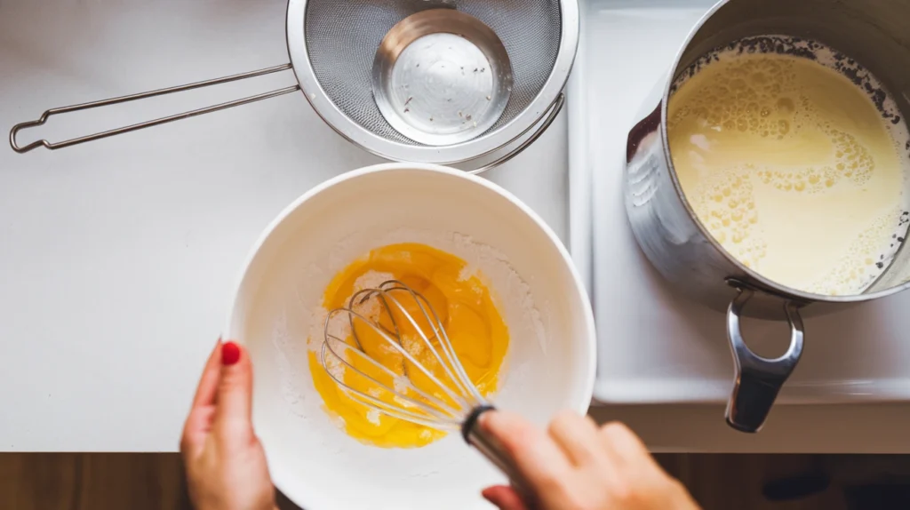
Depth-wise, the whisk handle at pixel column 494, row 451 or the sieve handle at pixel column 143, row 96: which comes first? The whisk handle
Planning a pinch grasp on the small stainless steel bowl at pixel column 442, row 77: how wide is it in inches? 4.0 in
Grasp planning: width of the sieve handle at pixel column 143, row 96 in inches? 0.9 in
What size is the sieve handle at pixel column 143, row 96 along its longest edge in inches? 7.8 in
